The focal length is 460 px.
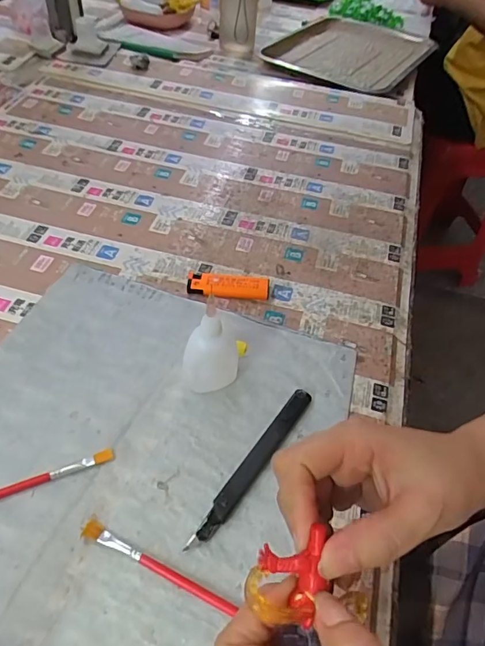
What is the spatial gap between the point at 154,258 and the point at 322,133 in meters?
0.337

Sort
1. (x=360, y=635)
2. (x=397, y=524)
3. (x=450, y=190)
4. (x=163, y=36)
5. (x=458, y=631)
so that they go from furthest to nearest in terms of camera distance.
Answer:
(x=450, y=190) → (x=163, y=36) → (x=458, y=631) → (x=397, y=524) → (x=360, y=635)

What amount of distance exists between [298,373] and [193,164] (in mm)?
332

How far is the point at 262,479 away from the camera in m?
0.337

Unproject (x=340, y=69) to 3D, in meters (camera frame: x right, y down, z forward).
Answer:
(0.178, -0.459, 0.831)

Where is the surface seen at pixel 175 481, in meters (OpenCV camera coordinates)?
(-0.048, 0.115, 0.334)

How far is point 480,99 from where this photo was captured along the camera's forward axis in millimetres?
1076

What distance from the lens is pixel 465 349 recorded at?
1319 mm

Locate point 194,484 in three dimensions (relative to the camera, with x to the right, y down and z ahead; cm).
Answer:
(-3.5, 11.7, 33.3)

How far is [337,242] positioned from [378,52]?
0.602 meters

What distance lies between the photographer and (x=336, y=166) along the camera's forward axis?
1.983ft

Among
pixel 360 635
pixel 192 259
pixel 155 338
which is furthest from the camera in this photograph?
pixel 192 259

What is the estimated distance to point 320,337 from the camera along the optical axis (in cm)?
42.6

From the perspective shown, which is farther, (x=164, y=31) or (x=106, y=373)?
(x=164, y=31)

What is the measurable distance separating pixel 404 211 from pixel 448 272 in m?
1.071

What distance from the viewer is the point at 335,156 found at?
624 mm

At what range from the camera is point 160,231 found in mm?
513

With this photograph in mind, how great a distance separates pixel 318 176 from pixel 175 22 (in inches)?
22.23

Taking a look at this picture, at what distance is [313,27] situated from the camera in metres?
0.941

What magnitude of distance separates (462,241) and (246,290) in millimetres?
1521

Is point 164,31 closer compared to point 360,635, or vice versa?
point 360,635

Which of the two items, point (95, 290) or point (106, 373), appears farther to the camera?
point (95, 290)

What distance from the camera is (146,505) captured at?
0.322 meters
